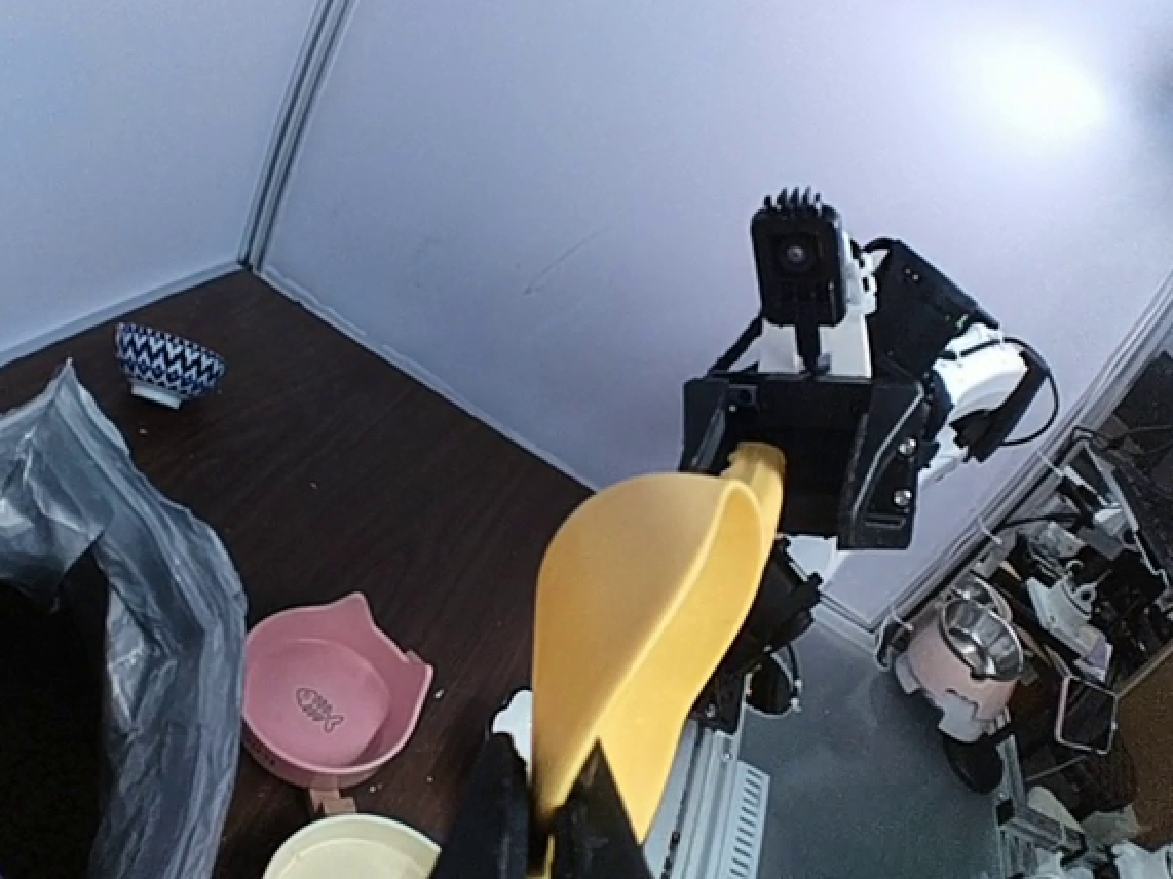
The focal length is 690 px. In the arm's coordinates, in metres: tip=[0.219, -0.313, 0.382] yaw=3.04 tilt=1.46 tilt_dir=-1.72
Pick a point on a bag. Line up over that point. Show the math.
Bag: pixel (3, 498)
Going straight down, the gripper lands at: (540, 766)
Offset right in the image ≈ -0.168 m
Offset up in the image ≈ 0.106 m
Image right, in the arm's axes = (cos(yaw), sin(yaw)) = (cos(3.04), sin(3.04)) = (-0.995, 0.101)
Image up, in the arm's axes = (-sin(yaw), cos(yaw)) = (-0.101, -0.995)
Move = offset right · image right + offset up · image up = -0.168 · (-0.995, 0.101) + 0.106 · (-0.101, -0.995) = (0.156, -0.122) m
New position = tip + move = (0.219, -0.313) + (0.156, -0.122) = (0.375, -0.435) m
Length of the move = √(0.156² + (-0.122)²) = 0.198 m
Lined up to begin with (within 0.02 m)? 0.198 ≥ 0.02, so no
